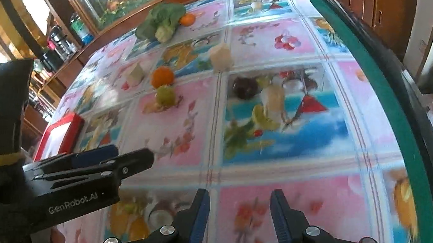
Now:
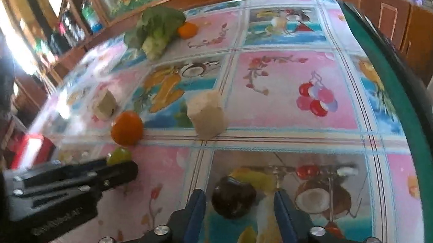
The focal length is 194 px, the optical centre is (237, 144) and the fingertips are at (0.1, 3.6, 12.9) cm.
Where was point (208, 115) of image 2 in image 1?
[222, 55]
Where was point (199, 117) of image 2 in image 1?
[216, 55]
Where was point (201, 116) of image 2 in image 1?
[217, 54]
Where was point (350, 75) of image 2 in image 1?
[309, 28]
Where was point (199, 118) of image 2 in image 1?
[217, 55]
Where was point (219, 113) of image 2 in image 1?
[228, 54]
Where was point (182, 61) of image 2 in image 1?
[190, 39]
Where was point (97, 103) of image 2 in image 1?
[129, 72]
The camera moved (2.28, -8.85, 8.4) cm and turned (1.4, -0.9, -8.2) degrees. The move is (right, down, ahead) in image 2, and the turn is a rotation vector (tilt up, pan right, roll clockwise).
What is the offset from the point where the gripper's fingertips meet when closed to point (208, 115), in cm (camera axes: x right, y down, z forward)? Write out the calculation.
In image 1: (222, 55)
Lens distortion: too large to triangulate
Estimated depth ≈ 15.0 cm
Right of the camera = (x - centre x) * depth / focal length = (208 - 237) * 15.0 / 194 = -2.2 cm
Down from the camera = (y - centre y) * depth / focal length = (115 - 144) * 15.0 / 194 = -2.2 cm
From the fingertips = (right, down, depth) - fingertips = (-2.2, -2.2, 15.0) - (0.1, 3.6, 12.9) = (-2.3, -5.8, 2.1) cm
Between the fingers? no
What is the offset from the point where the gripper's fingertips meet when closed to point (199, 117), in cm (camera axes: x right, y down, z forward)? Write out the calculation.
In image 1: (216, 55)
Lens distortion: too large to triangulate
Estimated depth ≈ 14.9 cm
Right of the camera = (x - centre x) * depth / focal length = (199 - 237) * 14.9 / 194 = -2.9 cm
Down from the camera = (y - centre y) * depth / focal length = (117 - 144) * 14.9 / 194 = -2.1 cm
From the fingertips = (right, down, depth) - fingertips = (-2.9, -2.1, 14.9) - (0.1, 3.6, 12.9) = (-3.0, -5.7, 2.0) cm
Between the fingers? no
